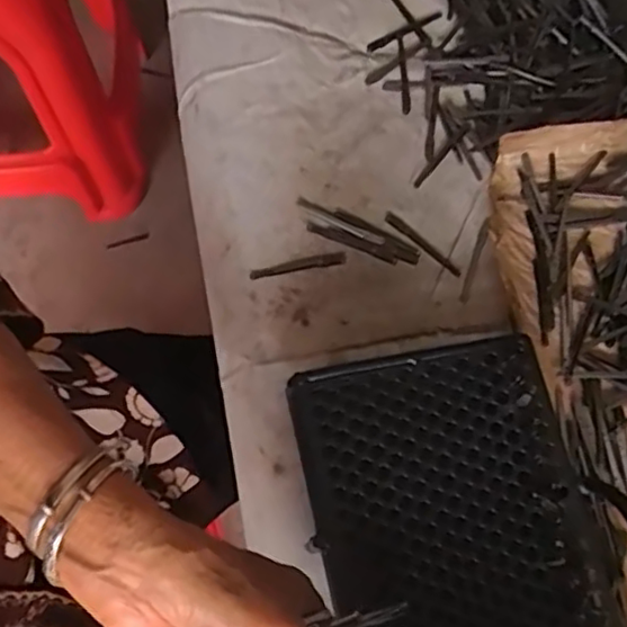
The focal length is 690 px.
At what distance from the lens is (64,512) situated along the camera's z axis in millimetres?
287

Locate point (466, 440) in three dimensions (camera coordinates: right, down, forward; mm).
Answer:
(87, 74, 388)

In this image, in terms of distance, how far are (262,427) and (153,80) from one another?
3.236ft

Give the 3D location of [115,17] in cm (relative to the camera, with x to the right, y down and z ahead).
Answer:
(-33.2, -49.0, 122.6)

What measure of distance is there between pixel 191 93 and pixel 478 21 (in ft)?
0.795

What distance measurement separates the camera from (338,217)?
51.3cm

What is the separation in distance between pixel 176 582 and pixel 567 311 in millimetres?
335

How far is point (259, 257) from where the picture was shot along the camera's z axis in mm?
494

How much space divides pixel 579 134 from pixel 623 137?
0.036 meters

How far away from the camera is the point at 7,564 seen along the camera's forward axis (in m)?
0.372

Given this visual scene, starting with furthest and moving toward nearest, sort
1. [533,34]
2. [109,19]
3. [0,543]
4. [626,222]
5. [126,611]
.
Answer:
1. [109,19]
2. [533,34]
3. [626,222]
4. [0,543]
5. [126,611]

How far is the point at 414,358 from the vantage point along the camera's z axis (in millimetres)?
405

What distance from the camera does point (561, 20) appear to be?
573mm

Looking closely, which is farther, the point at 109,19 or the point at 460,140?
the point at 109,19

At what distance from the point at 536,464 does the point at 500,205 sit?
21.2 cm

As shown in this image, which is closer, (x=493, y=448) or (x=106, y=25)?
(x=493, y=448)

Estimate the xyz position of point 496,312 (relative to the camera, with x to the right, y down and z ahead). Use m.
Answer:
(0.129, 0.001, 0.484)

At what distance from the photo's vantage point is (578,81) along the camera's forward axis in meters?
0.560

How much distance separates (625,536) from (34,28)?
0.858m

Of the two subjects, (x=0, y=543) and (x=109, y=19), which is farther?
(x=109, y=19)

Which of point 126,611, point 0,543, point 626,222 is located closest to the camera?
point 126,611

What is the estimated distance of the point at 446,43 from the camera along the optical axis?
1.885 feet

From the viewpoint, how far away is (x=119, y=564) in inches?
10.99
